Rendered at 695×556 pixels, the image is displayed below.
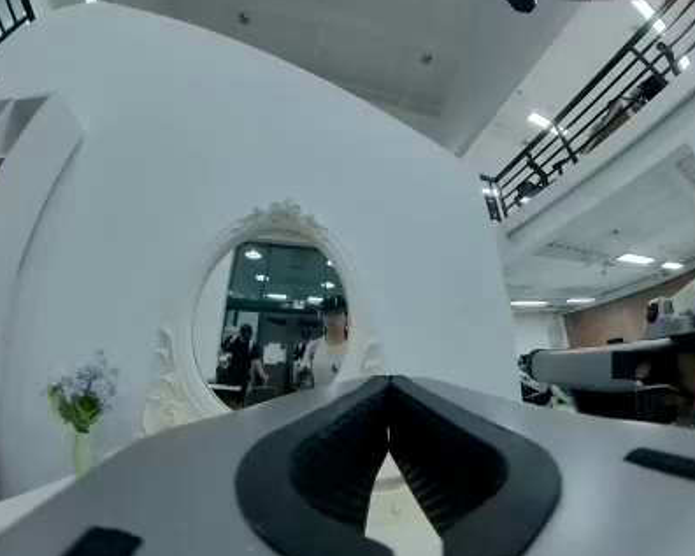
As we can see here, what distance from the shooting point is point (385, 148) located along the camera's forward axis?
3.560ft

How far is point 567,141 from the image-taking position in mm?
2247

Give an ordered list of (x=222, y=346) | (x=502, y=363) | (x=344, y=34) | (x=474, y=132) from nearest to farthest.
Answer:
(x=222, y=346) → (x=502, y=363) → (x=344, y=34) → (x=474, y=132)

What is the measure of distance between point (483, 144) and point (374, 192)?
4.745m

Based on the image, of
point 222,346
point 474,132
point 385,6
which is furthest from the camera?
point 474,132

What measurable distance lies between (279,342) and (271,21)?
456.9cm

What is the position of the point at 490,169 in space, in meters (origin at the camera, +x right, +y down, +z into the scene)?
(3.063, -2.319, 4.885)

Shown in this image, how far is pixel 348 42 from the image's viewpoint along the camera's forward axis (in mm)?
3164

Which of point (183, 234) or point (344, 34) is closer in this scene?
point (183, 234)

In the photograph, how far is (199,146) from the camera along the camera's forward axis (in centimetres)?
88.9

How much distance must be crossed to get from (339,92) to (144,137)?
3.048 ft

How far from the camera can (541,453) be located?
4.9 centimetres

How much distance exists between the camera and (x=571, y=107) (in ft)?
6.751

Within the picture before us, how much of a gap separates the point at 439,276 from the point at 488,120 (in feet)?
14.853

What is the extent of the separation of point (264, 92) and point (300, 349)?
1.133 m

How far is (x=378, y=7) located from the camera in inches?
102.25

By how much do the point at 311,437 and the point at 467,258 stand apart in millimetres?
1064

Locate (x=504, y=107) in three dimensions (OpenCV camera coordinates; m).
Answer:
(2.641, -2.885, 3.470)

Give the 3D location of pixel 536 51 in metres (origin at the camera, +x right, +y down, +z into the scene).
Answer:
(2.651, -3.229, 2.401)

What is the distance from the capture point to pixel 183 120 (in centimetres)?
91.3

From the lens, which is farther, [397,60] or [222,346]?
[397,60]

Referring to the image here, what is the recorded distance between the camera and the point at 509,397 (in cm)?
86.5

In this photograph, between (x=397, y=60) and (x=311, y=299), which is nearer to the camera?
(x=311, y=299)
